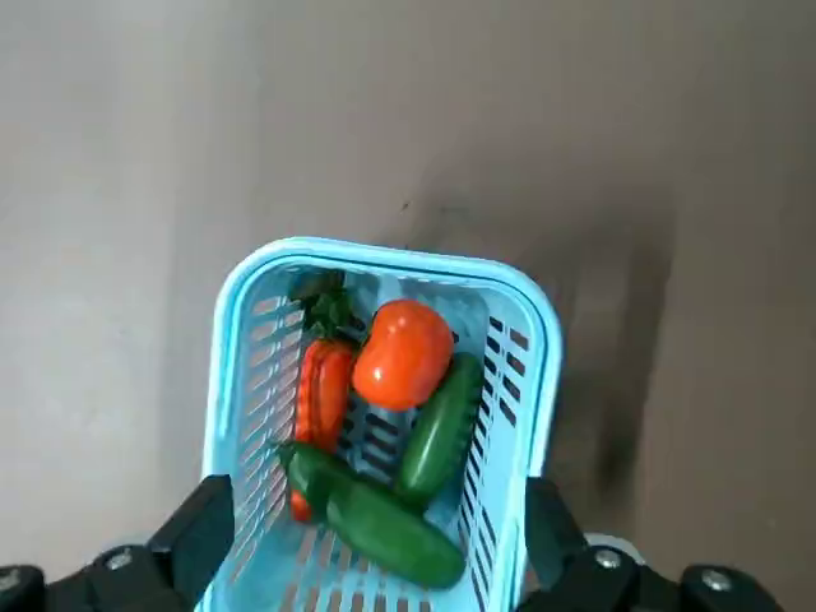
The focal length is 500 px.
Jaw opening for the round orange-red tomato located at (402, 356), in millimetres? 65 millimetres
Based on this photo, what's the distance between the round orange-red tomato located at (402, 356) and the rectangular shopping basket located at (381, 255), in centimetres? 11 centimetres
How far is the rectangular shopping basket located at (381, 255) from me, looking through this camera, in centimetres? 27 centimetres
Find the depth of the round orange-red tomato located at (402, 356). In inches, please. 14 inches
